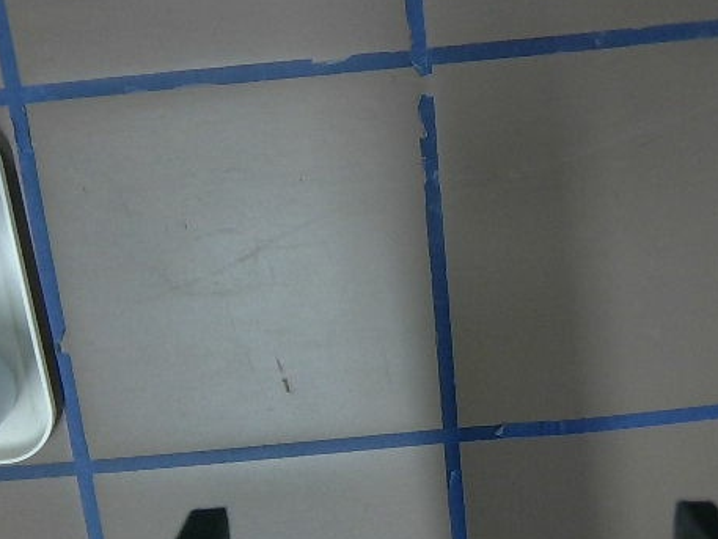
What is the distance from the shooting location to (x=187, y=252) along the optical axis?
45.5 centimetres

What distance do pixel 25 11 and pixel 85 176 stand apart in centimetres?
9.9

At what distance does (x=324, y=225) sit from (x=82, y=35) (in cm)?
17.8

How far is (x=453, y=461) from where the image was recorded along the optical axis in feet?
1.58

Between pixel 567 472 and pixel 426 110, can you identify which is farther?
pixel 567 472

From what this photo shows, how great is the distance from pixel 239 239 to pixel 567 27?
0.23 m

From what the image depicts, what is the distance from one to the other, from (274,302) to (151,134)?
125mm

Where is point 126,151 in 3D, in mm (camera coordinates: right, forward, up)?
(-139, 442, 71)

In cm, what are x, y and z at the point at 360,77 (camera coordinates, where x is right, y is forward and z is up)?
(0.1, 42.7, 11.3)

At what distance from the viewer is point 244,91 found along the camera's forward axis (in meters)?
0.43

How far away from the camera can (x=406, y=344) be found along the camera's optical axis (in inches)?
18.24

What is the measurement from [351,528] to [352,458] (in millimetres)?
52

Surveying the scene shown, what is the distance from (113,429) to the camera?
0.48m

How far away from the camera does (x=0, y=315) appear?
0.47m

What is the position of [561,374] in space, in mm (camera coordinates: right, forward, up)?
(131, 464, -68)

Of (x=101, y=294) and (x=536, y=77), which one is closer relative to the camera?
(x=536, y=77)

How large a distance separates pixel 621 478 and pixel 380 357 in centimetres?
18.1

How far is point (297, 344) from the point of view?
1.529 feet

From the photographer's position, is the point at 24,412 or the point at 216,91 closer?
the point at 216,91

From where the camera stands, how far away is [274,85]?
0.43 metres

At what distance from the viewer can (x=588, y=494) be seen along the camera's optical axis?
1.583ft
